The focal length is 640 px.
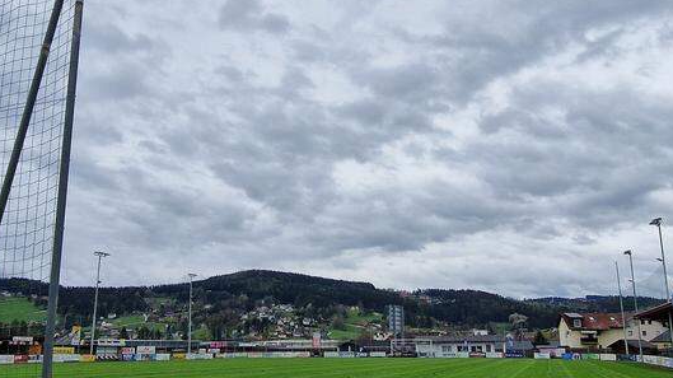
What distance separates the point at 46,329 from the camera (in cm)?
525

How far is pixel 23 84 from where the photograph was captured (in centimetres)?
646

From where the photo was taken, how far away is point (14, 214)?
237 inches

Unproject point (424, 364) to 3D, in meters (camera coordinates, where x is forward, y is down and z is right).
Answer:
(56.00, 15.32, 7.45)

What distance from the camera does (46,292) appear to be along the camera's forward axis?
5.89 metres

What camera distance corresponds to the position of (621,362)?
63.3m

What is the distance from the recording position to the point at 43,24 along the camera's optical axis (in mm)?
6232

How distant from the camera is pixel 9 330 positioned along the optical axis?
21.9 ft

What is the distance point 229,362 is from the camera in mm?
58394

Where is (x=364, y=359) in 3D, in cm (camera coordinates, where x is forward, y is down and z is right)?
(7235, 1932, 294)

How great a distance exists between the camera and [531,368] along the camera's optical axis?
155 ft
